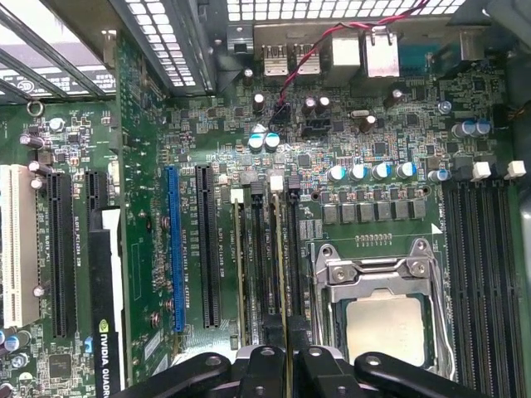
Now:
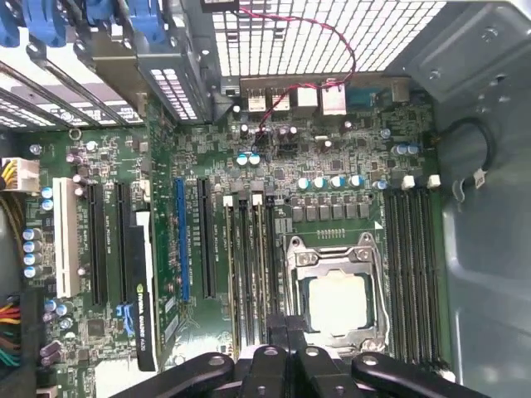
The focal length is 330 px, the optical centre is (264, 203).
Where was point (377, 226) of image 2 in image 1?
[434, 230]
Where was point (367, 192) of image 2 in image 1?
[420, 185]
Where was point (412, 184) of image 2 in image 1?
[488, 173]
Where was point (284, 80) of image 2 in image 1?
[315, 29]
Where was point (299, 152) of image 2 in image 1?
[331, 133]
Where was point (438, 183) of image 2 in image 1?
[522, 172]
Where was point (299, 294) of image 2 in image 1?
[333, 322]
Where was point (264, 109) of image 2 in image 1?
[285, 72]
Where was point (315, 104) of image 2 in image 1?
[357, 62]
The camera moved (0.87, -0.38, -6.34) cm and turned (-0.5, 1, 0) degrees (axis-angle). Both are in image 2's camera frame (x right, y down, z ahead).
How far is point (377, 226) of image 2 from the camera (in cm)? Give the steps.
Match in image 1: (434, 230)
Lens distortion: small
Without the rotation = (434, 230) rotated by (0.5, -1, 0) degrees = (427, 227)
Disparity in x = 427 − 377 = 50 px
Pixels from centre = 427 − 264 = 163 px
Depth = (focal length × move right − pixels from centre × move ahead) ÷ disparity = (330 × 0.87 − 163 × (-6.34)) ÷ 50 = (287.1 − (-1033.42)) ÷ 50 = 1320.52 ÷ 50 = 26.4 cm
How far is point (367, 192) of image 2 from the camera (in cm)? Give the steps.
Match in image 1: (420, 185)
Lens distortion: small
Without the rotation = (420, 185) rotated by (0.5, -1, 0) degrees = (413, 182)
Disparity in x = 413 − 367 = 46 px
Pixels from centre = 413 − 264 = 149 px
Depth = (focal length × move right − pixels from centre × move ahead) ÷ disparity = (330 × 0.87 − 149 × (-6.34)) ÷ 46 = (287.1 − (-944.66)) ÷ 46 = 1231.76 ÷ 46 = 26.8 cm
